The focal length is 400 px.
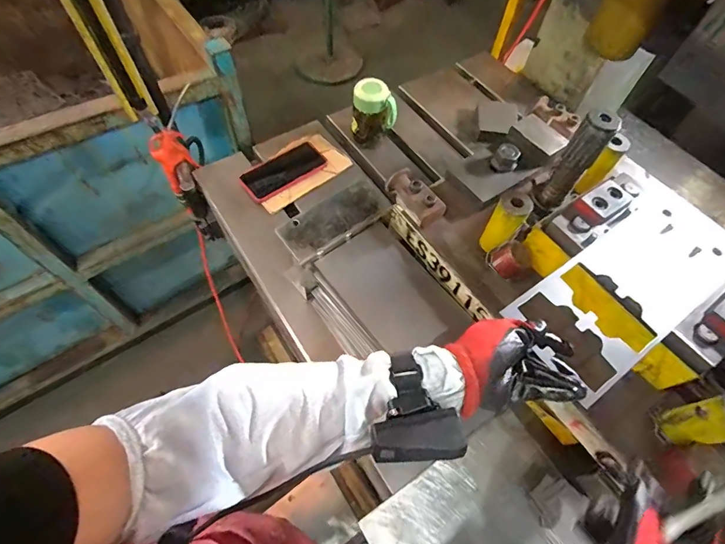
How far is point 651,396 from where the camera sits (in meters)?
0.48

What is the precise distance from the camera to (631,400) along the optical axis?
48.7 centimetres

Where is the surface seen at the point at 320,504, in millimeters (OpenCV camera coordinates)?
(-125, 698, 1257)

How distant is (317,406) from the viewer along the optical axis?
0.33 meters

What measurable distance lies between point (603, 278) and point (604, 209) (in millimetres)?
97

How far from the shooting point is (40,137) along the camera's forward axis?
0.81 meters

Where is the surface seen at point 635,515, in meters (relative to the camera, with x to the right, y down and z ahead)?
(0.212, 0.188, 0.320)

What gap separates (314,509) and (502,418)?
2.958 feet

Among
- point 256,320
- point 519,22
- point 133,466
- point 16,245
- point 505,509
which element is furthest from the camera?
point 256,320

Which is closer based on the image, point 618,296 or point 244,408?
point 244,408

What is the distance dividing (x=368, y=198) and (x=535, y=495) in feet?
1.52

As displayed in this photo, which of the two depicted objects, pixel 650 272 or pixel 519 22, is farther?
pixel 519 22

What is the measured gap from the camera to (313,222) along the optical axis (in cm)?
57.7

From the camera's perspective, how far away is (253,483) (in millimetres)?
323

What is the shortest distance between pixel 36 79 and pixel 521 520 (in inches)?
82.24

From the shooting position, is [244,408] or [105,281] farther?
[105,281]

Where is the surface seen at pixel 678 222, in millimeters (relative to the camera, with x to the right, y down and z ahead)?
(404, -65, 507)

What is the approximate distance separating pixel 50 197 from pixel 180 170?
1.350 ft

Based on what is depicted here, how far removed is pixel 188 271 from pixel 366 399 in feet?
4.41

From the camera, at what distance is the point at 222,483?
0.953 ft

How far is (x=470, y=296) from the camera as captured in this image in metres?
0.55

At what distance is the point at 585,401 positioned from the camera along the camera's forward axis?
0.40 m

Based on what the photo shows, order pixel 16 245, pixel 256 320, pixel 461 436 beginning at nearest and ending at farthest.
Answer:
pixel 461 436, pixel 16 245, pixel 256 320
